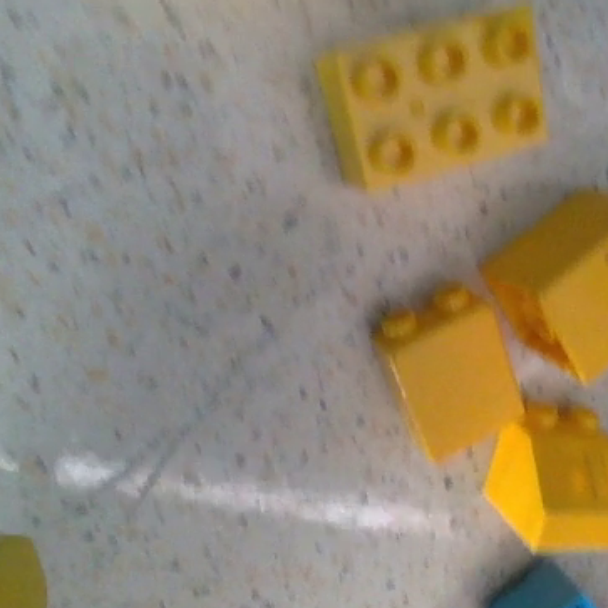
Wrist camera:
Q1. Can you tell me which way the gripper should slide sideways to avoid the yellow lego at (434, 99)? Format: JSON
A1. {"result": "left"}

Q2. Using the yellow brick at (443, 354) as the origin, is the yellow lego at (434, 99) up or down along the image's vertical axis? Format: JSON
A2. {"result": "up"}

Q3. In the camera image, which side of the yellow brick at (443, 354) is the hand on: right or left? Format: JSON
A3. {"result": "left"}

